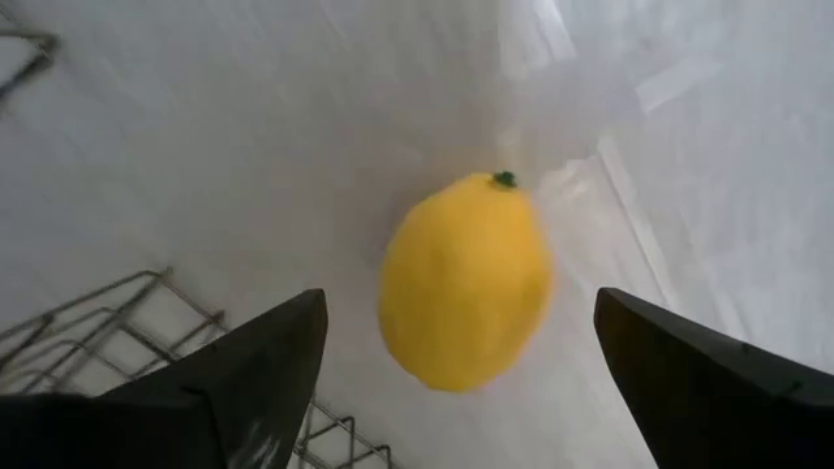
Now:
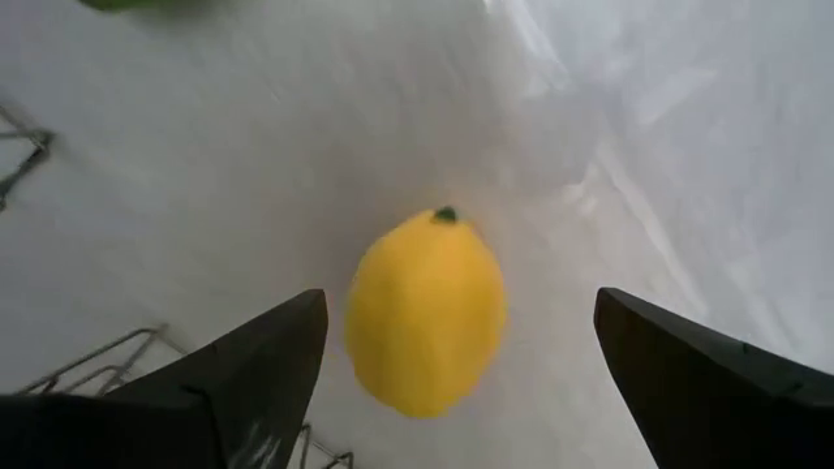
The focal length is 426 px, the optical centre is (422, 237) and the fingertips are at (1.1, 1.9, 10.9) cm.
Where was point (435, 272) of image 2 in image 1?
[494, 241]
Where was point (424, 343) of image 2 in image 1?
[477, 319]
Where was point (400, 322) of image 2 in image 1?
[450, 294]
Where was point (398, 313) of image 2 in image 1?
[448, 284]
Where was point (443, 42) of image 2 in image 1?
out of view
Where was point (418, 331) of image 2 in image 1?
[470, 306]
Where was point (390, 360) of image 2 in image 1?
[438, 334]
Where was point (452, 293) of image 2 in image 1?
[510, 266]
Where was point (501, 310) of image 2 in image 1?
[550, 289]
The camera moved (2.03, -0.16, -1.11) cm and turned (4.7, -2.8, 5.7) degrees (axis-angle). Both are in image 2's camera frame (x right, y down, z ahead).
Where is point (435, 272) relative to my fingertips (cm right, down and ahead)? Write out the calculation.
Same point in image 1: (494, 241)
Lens distortion: small
Without the rotation = (494, 241) rotated by (-4.7, 2.8, -5.7) degrees = (518, 268)
Shift in x = 518 - 435 = 83 px
Pixels from centre = 518 - 422 = 96 px
Depth = (focal length * move right - pixels from centre * move ahead) / shift = (426 * 2.03 - 96 * (-1.11)) / 83 = (864.78 - (-106.56)) / 83 = 971.34 / 83 = 11.7 cm
Right of the camera = (x - centre x) * depth / focal length = (435 - 422) * 11.7 / 426 = 0.4 cm
Down from the camera = (y - centre y) * depth / focal length = (272 - 237) * 11.7 / 426 = 1.0 cm
From the fingertips = (right, down, depth) - fingertips = (0.4, 1.0, 11.7) - (1.1, 1.9, 10.9) = (-0.7, -0.9, 0.8) cm
Between the fingers? maybe
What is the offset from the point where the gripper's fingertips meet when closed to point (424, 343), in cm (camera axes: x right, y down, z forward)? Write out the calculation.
Same point in image 1: (477, 319)
Lens distortion: small
Without the rotation = (477, 319) rotated by (-4.7, 2.8, -5.7) degrees = (509, 350)
Shift in x = 509 - 424 = 85 px
Pixels from centre = 509 - 422 = 87 px
Depth = (focal length * move right - pixels from centre * move ahead) / shift = (426 * 2.03 - 87 * (-1.11)) / 85 = (864.78 - (-96.57)) / 85 = 961.35 / 85 = 11.3 cm
Right of the camera = (x - centre x) * depth / focal length = (424 - 422) * 11.3 / 426 = 0.1 cm
Down from the camera = (y - centre y) * depth / focal length = (343 - 237) * 11.3 / 426 = 2.8 cm
From the fingertips = (right, down, depth) - fingertips = (0.1, 2.8, 11.3) - (1.1, 1.9, 10.9) = (-1.0, 0.9, 0.4) cm
Between the fingers? maybe
